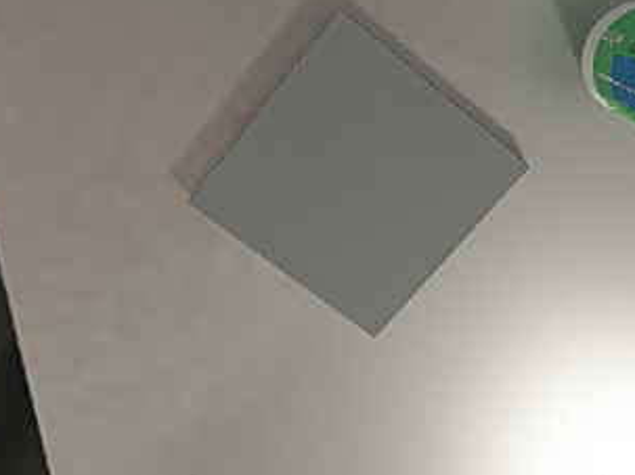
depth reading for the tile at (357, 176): 326 mm
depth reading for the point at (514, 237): 342 mm
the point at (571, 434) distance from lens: 376 mm
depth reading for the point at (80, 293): 356 mm
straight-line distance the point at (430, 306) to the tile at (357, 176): 72 mm
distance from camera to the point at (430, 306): 354 mm
